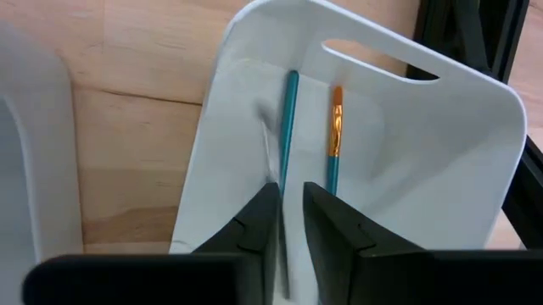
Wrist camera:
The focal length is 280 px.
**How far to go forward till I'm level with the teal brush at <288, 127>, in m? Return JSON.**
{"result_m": 0.062}

